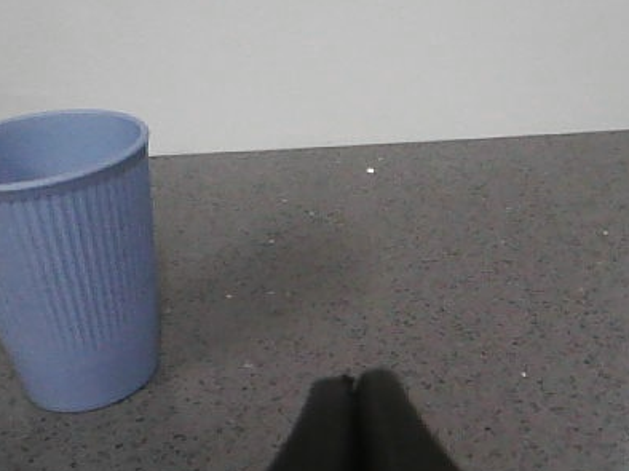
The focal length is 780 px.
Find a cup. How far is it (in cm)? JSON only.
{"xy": [42, 195], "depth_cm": 26.4}
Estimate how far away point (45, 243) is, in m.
0.274
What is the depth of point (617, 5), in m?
0.548
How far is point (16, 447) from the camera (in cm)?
30.4
